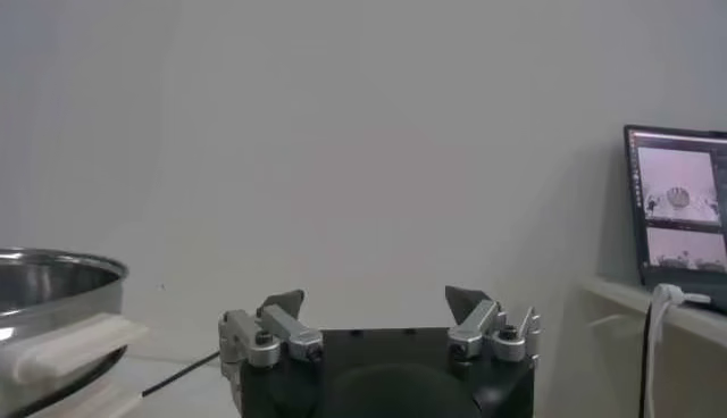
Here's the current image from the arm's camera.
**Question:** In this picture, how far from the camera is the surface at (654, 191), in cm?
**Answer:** 54.4 centimeters

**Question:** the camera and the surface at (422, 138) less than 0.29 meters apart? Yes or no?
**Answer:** no

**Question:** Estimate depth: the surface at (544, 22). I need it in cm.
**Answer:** 59.0 centimeters

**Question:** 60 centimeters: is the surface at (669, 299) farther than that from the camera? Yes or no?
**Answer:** no

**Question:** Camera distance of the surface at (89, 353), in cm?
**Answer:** 26.3 centimeters

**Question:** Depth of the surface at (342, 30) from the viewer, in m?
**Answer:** 0.606 meters

